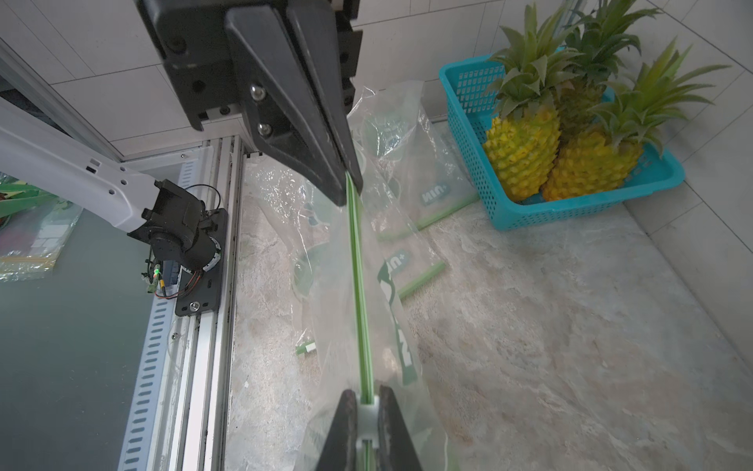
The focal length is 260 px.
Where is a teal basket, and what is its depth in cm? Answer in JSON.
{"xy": [466, 77], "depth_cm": 53.9}
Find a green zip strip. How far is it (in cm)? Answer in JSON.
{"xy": [354, 205], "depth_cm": 12.6}
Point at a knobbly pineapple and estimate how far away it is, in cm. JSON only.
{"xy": [521, 143], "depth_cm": 38.5}
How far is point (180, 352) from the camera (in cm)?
42.2
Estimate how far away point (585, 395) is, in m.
0.355
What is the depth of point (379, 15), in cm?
50.2
